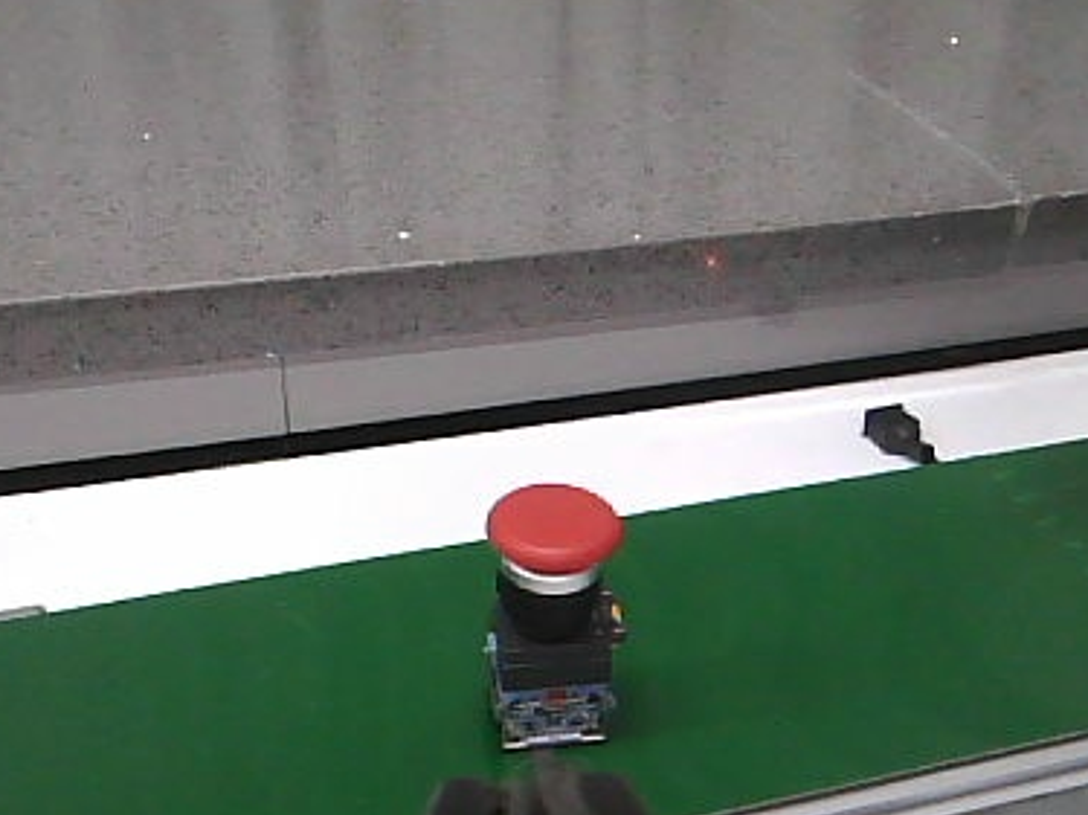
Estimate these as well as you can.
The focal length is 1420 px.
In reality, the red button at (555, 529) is 3.6 centimetres wide.
